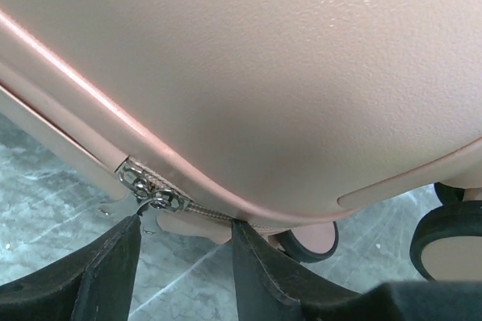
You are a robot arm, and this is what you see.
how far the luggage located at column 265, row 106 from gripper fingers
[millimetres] approx. 66 mm
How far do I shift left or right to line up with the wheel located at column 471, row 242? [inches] right 4.4 in
